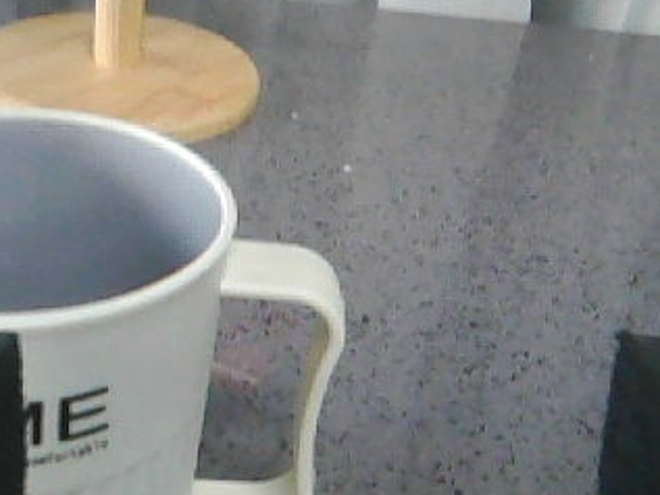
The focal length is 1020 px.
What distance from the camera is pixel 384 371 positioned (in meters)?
0.326

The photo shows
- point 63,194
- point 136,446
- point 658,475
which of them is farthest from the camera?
point 63,194

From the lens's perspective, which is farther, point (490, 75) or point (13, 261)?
point (490, 75)

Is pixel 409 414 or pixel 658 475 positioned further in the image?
pixel 409 414

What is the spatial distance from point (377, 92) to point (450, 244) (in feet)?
0.448

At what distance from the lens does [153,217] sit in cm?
23.7

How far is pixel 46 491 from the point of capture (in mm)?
191

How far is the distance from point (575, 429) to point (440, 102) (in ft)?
0.752

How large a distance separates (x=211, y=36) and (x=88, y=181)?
28.5cm

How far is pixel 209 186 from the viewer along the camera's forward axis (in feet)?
0.713

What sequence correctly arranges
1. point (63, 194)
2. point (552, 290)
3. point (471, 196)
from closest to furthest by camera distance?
point (63, 194)
point (552, 290)
point (471, 196)

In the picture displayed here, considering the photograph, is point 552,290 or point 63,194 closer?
point 63,194

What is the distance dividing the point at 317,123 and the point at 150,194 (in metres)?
0.239

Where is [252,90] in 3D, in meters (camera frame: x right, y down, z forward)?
(-0.036, -0.072, 0.468)

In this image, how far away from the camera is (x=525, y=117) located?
1.659 ft

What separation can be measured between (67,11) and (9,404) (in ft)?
1.554

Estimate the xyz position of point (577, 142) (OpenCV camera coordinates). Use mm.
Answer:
(118, -50, 488)

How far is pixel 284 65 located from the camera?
0.521 meters

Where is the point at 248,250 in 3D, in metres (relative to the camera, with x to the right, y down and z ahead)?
(-0.017, 0.001, 0.216)

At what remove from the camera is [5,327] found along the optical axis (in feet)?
0.549

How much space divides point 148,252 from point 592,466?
0.146 metres

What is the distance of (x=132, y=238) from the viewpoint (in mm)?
243

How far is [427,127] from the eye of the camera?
479mm
